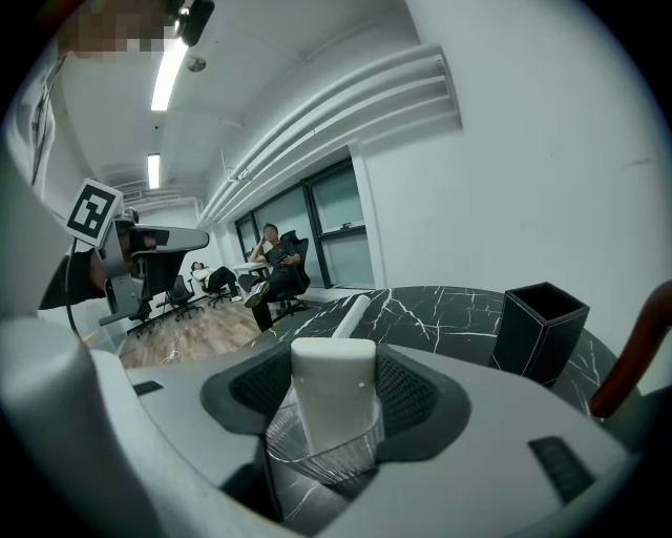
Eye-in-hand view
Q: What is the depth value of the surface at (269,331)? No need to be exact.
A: Looks like 0.4 m.
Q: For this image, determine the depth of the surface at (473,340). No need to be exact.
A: About 0.2 m from the camera.
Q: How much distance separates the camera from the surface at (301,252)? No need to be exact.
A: About 1.9 m from the camera.
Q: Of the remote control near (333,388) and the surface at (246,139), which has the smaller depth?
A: Pretty sure it's the remote control near (333,388).
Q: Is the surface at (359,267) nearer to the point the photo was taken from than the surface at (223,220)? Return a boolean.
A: true
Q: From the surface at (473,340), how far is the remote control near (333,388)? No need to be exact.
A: roughly 0.3 m
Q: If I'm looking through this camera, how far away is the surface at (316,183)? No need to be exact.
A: I'd say 2.0 m.
